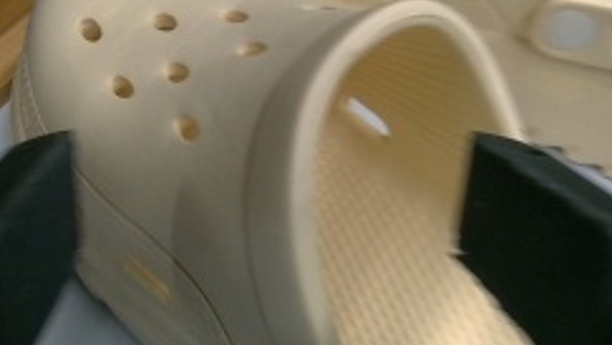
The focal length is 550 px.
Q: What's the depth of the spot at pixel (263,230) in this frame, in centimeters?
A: 11.2 centimeters
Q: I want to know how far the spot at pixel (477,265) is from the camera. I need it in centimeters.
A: 9.7 centimeters
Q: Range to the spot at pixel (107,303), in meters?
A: 0.173 meters
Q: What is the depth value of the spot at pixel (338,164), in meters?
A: 0.179 meters
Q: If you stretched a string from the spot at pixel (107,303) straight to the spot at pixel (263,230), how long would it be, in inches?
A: 3.5 inches
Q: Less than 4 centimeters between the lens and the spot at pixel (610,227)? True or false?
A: False
